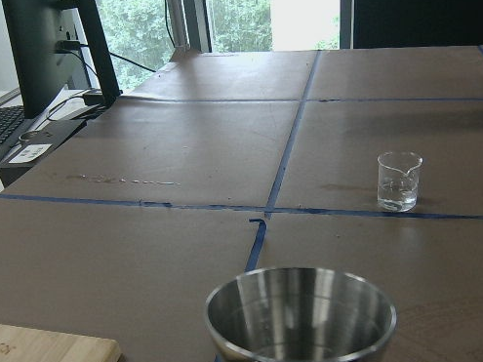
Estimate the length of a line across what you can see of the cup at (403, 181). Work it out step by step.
Real size: about 4.5 cm
Edges: (378, 181), (418, 181)
Apparent size = 418 - 378 = 40 px
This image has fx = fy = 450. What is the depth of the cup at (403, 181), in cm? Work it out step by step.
Depth = focal length * real size / apparent size = 450 * 4.5 / 40 = 50.6 cm
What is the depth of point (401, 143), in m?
0.698
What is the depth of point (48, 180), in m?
0.681
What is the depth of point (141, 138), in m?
0.795
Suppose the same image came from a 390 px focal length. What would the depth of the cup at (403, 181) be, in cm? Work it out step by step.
Depth = focal length * real size / apparent size = 390 * 4.5 / 40 = 43.9 cm
